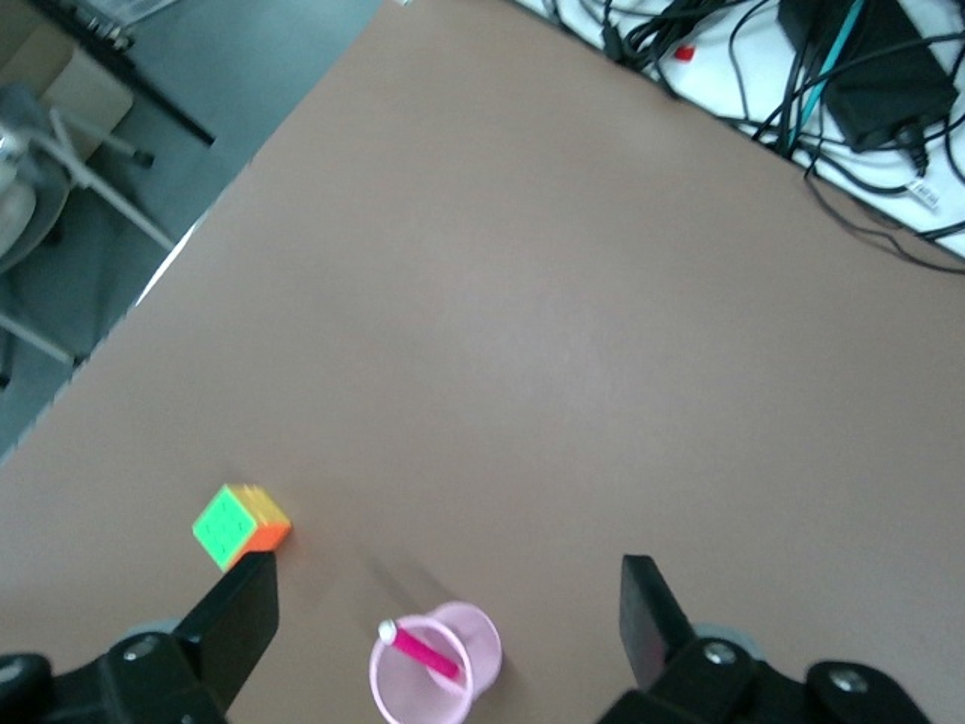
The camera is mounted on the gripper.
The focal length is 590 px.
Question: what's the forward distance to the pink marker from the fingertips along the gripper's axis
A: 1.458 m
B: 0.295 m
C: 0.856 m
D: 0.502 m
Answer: B

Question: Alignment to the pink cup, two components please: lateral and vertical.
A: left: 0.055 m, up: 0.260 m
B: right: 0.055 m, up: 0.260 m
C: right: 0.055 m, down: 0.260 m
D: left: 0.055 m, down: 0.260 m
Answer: D

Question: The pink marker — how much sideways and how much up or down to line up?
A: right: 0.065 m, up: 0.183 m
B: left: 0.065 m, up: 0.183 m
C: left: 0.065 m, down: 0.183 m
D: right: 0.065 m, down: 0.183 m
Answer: C

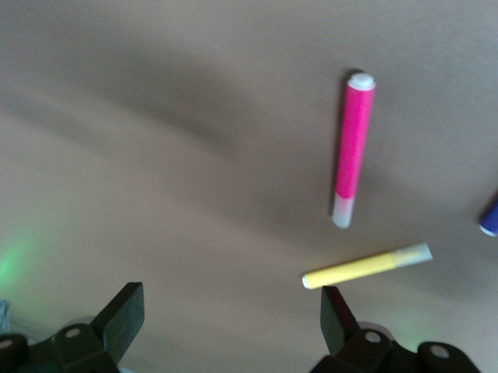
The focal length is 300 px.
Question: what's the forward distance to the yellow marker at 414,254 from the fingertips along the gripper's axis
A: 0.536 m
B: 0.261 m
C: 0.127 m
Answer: C

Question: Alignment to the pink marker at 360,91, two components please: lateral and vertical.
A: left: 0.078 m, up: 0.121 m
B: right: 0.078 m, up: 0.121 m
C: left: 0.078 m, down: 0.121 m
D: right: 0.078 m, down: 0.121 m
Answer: B

